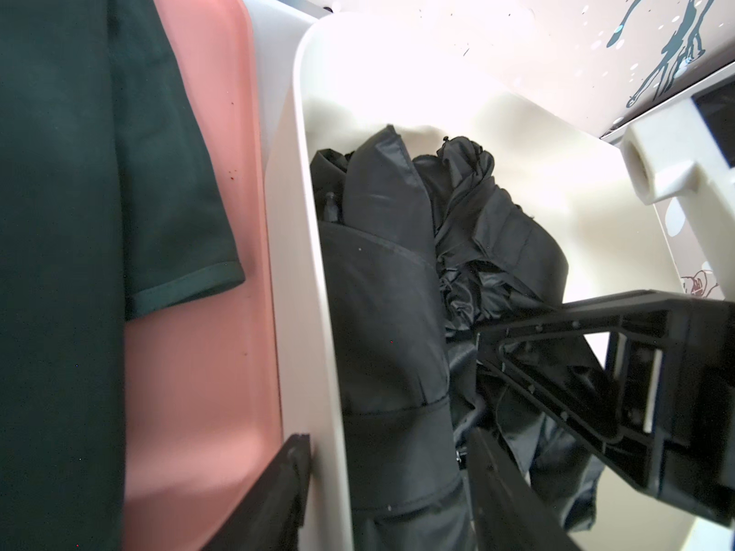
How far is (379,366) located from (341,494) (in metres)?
0.036

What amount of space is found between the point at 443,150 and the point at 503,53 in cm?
27.6

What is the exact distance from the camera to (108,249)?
0.398 feet

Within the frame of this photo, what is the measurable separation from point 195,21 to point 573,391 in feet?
0.838

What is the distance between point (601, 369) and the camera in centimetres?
12.6

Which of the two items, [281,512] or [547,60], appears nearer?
[281,512]

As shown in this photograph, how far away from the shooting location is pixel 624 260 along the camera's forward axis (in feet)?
0.993

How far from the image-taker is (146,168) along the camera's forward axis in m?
0.133

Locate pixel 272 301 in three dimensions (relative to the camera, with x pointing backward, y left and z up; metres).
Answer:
(-0.153, 0.045, -0.012)

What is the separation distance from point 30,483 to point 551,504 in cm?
18.7

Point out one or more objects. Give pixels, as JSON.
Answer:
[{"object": "cream-white storage box", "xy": [289, 238]}]

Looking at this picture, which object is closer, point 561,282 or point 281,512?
point 281,512

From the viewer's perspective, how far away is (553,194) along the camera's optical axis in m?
0.321

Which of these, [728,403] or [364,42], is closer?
[728,403]

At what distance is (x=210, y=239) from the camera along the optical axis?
142mm

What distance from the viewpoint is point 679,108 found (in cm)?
10.5

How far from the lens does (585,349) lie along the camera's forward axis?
0.422ft

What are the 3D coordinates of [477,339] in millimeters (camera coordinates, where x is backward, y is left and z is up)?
(-142, -52, -28)
